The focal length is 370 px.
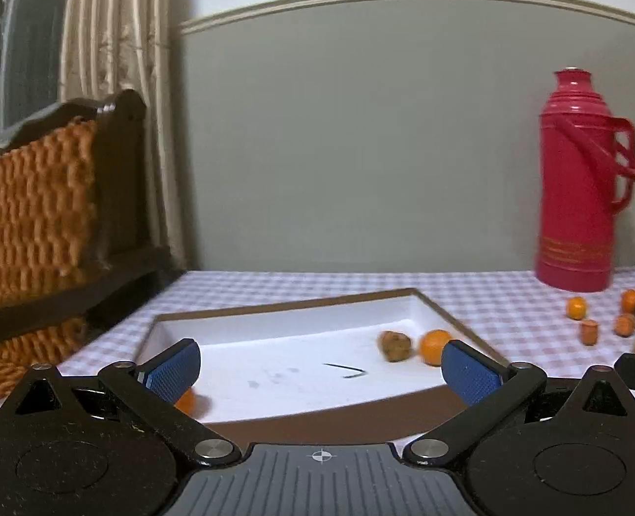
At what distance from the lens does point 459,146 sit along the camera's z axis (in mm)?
624

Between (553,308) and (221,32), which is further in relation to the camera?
(221,32)

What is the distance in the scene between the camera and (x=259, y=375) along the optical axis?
0.364 m

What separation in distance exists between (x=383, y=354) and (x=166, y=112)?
63.6 centimetres

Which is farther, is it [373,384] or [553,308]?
[553,308]

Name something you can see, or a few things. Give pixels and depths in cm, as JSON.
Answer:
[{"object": "brown fruit", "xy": [394, 346], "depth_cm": 36.8}, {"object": "shallow white box", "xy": [283, 322], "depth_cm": 43.9}, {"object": "red thermos", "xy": [578, 185], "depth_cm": 46.0}]

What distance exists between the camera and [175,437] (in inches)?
2.54

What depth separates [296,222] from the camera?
0.730 m

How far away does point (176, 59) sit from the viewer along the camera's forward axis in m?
0.692

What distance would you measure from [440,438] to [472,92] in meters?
0.683

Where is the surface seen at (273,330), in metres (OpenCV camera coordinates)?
(-0.053, 0.088, 0.438)

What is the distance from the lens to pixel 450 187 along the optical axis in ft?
2.125

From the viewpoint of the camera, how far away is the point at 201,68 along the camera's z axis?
2.255 ft

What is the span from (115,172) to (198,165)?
18.6cm

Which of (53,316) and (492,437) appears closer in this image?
(492,437)

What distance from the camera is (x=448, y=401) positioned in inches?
10.19

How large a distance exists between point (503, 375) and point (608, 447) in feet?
0.151

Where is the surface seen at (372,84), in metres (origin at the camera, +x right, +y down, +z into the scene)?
(0.103, -0.325, 0.629)
